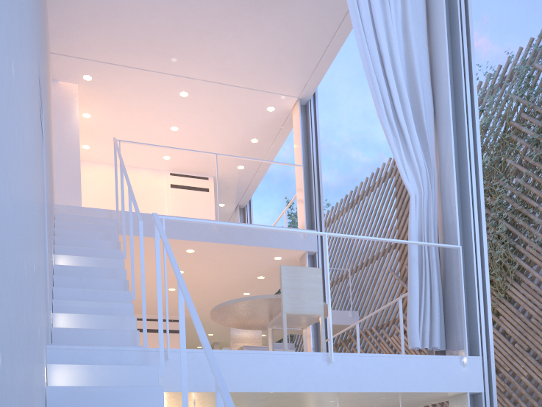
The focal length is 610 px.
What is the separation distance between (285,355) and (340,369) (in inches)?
9.5

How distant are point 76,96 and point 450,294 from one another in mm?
3235

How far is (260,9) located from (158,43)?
2.37 feet

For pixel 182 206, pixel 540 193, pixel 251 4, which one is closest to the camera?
pixel 251 4

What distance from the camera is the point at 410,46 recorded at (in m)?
3.32

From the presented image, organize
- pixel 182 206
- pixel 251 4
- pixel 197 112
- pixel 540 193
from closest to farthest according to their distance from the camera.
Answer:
pixel 251 4 < pixel 540 193 < pixel 197 112 < pixel 182 206

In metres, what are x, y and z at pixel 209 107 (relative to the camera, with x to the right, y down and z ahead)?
(-0.46, -0.67, 5.29)

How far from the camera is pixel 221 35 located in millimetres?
4609

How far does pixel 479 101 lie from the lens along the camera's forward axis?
19.1 ft

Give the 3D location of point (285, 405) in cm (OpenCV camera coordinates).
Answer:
(6, 89, 273)

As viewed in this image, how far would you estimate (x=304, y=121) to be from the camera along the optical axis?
17.2ft

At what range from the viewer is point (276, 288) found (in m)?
5.53

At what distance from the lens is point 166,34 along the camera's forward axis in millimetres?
4584

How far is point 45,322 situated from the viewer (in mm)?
2155

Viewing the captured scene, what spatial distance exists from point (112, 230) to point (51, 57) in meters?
1.33

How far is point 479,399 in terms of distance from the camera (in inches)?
103

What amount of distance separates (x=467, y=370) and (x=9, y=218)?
2.14 metres

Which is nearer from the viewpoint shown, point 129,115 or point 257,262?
point 257,262

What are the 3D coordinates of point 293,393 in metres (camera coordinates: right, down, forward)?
(0.08, 0.72, 2.36)

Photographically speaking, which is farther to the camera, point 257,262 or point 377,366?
point 257,262

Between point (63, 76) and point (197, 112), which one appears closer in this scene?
point (63, 76)

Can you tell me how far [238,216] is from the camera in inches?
266

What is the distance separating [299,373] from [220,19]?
2.73 meters
